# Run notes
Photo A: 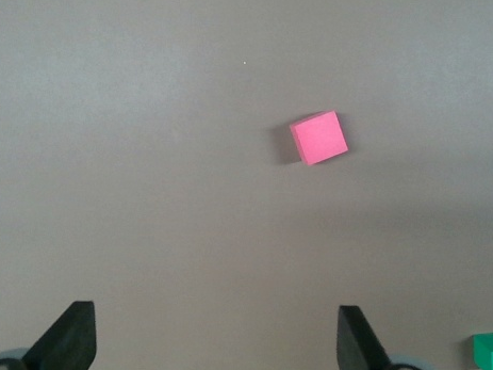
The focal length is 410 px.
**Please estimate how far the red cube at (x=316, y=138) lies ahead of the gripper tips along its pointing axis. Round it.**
42 centimeters

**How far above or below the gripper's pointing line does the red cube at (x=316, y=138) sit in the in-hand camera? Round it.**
Up by 7 centimeters

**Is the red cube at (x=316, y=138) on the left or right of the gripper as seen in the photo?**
Right

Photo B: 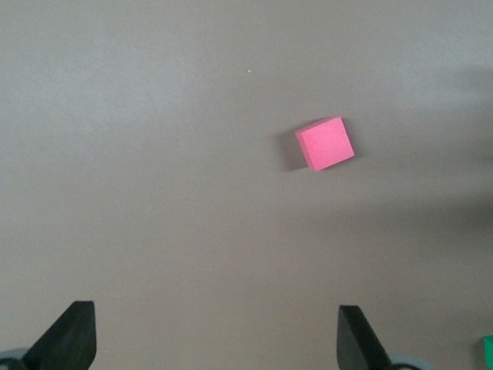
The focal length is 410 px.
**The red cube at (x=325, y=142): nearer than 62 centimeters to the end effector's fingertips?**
Yes

